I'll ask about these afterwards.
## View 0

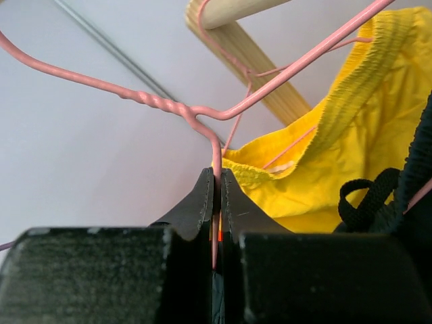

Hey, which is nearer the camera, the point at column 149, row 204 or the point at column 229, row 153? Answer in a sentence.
Comparing the point at column 149, row 204 with the point at column 229, row 153, the nearer to the camera is the point at column 229, row 153.

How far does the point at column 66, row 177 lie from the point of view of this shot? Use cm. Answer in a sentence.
The point at column 66, row 177 has a depth from the camera of 76.4cm.

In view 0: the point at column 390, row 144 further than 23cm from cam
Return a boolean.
true

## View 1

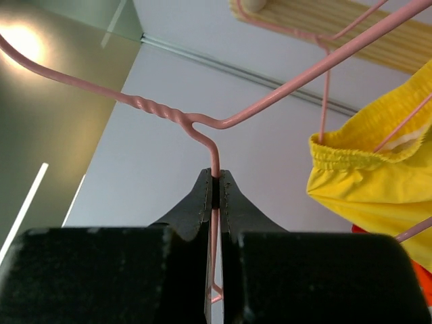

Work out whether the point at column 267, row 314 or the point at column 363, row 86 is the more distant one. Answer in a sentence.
Of the two, the point at column 267, row 314 and the point at column 363, row 86, the farther is the point at column 363, row 86.

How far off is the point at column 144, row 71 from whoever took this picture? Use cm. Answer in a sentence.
Seen from the camera, the point at column 144, row 71 lies at a depth of 95.8cm.

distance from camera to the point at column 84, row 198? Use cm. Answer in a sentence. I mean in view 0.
The point at column 84, row 198 appears at a camera distance of 78.7cm.

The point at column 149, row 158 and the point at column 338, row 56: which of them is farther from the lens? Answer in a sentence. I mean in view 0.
For the point at column 149, row 158 versus the point at column 338, row 56, the deeper object is the point at column 149, row 158.

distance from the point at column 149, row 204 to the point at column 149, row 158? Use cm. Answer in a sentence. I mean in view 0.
distance from the point at column 149, row 204 to the point at column 149, row 158 is roughly 16.3cm

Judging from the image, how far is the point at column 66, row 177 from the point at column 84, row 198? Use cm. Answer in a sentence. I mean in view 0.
The distance of the point at column 66, row 177 from the point at column 84, row 198 is about 8.1cm.

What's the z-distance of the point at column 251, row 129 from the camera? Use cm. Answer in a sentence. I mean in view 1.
The camera's distance to the point at column 251, row 129 comes out to 94.1cm.

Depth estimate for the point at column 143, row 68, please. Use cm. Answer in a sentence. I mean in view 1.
Judging by eye, the point at column 143, row 68 is 96.1cm from the camera.

